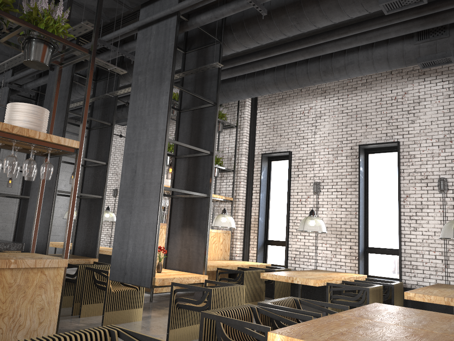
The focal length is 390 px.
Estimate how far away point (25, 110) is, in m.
3.380
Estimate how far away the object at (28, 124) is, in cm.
338.5
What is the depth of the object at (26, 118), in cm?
339.4
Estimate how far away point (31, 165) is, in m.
3.458
